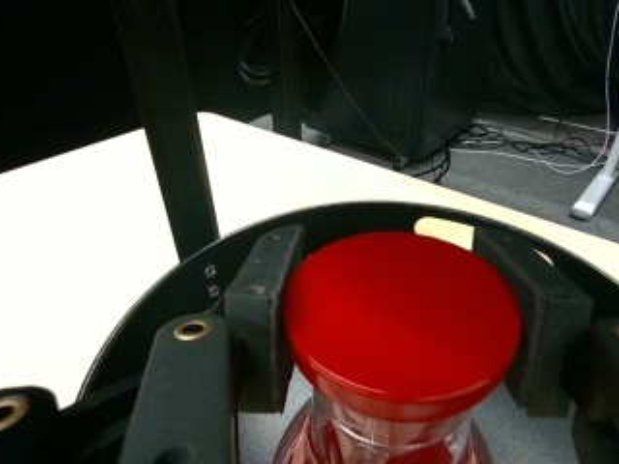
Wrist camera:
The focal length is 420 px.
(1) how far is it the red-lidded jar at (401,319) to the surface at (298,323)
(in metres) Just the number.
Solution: 0.018
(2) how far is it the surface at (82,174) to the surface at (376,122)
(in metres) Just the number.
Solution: 1.361
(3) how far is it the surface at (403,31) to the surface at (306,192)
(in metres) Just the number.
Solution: 1.233
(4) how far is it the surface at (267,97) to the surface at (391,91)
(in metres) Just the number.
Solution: 0.556
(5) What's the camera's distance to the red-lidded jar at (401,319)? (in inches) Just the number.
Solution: 2.8
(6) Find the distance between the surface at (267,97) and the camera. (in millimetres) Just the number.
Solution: 1804
